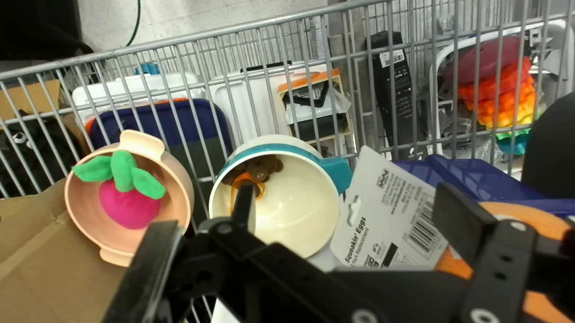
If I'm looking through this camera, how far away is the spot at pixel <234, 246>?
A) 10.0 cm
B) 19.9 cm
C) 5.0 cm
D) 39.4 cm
A
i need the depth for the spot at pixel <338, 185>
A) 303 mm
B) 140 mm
A
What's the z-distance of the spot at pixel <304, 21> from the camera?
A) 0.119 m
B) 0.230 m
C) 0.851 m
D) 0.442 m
C
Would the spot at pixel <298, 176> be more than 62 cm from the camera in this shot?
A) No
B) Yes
A
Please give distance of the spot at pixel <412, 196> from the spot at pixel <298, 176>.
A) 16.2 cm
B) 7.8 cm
A
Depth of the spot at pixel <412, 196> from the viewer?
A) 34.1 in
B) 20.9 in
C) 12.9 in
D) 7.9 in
D
